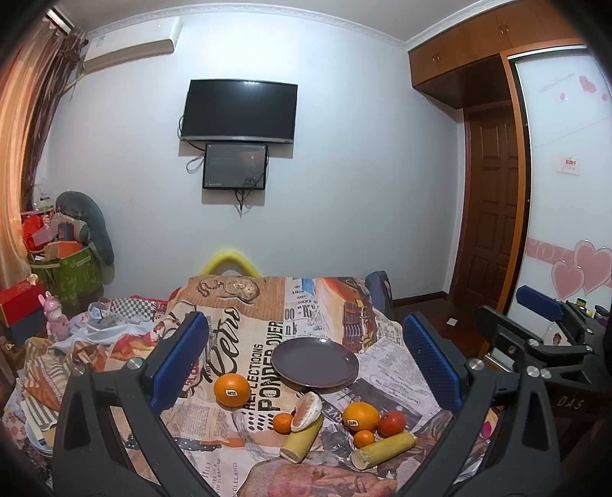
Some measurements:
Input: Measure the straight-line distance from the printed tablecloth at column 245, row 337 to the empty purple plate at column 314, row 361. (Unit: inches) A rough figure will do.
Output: about 8 inches
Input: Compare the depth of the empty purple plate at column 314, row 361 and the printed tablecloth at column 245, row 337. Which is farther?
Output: the printed tablecloth
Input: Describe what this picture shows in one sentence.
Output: A robot gripper with blue pads reaches toward a newspaper-print cloth holding a dark plate and several fruits, in a room with two screens on the far wall.
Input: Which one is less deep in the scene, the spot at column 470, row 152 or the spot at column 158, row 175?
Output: the spot at column 158, row 175
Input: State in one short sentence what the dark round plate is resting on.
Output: The plate is on a cloth with a newspaper-style print.
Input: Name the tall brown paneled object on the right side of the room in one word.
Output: Door
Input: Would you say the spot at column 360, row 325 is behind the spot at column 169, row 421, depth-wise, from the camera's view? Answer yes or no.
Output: yes
